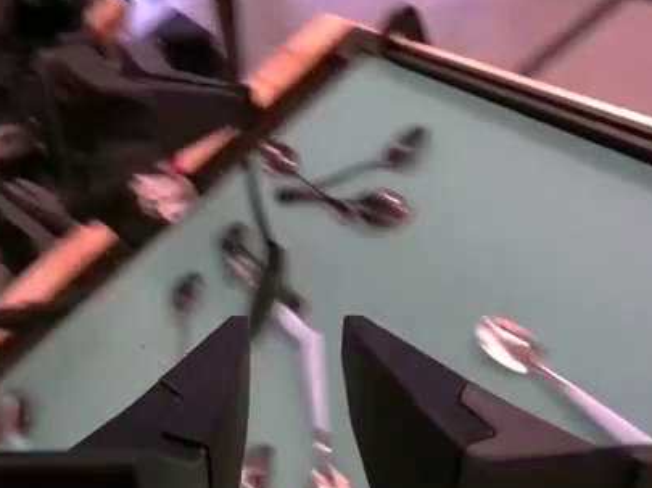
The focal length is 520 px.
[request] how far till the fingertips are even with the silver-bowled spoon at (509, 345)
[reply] Looks like 9.0 inches.
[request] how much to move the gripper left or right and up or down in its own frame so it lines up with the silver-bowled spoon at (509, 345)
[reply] It's 6.6 inches to the right and 5.2 inches down in the gripper's frame.
